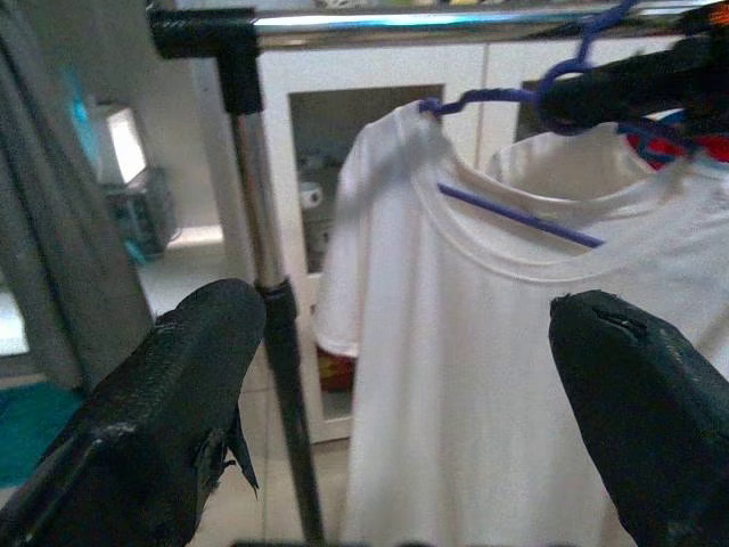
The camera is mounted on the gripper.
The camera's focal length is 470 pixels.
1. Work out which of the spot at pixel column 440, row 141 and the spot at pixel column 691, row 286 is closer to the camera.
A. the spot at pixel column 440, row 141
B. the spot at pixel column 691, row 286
B
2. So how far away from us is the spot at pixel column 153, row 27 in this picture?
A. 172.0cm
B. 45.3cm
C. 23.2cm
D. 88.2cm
C
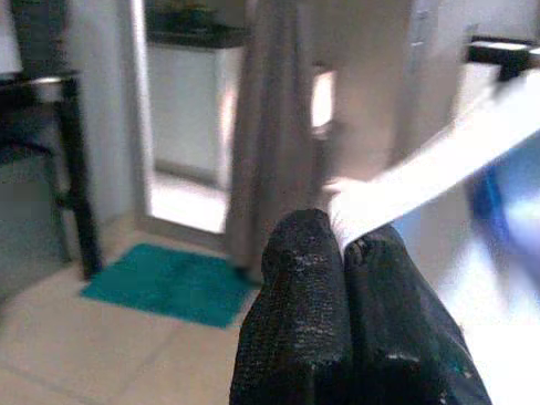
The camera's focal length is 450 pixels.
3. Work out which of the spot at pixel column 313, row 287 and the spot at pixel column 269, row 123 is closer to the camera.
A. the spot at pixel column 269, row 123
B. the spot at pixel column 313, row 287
B
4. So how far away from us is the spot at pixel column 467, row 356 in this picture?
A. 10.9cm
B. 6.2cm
B
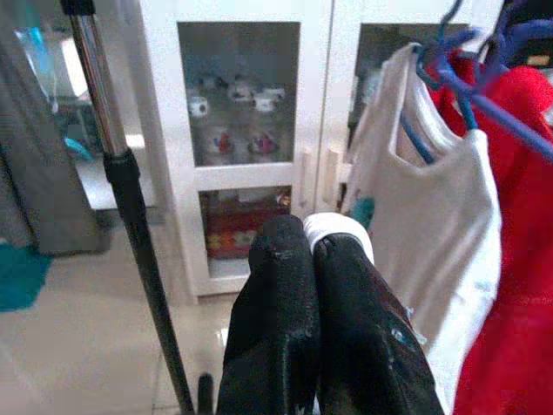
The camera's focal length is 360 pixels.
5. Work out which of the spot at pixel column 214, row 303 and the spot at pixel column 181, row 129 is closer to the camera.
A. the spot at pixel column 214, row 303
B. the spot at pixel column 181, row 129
B
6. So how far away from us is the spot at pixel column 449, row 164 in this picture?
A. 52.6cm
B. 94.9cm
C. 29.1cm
C
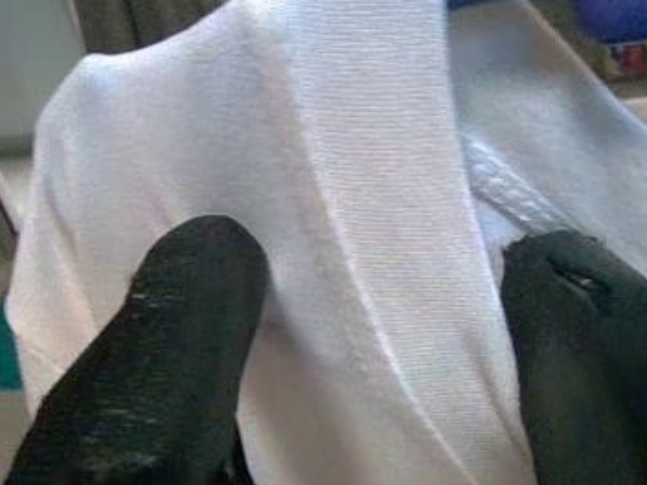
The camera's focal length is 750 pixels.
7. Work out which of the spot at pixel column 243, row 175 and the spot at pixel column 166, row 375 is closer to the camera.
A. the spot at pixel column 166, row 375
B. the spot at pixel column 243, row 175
A
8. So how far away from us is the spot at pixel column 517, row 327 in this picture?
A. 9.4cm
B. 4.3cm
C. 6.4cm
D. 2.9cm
A
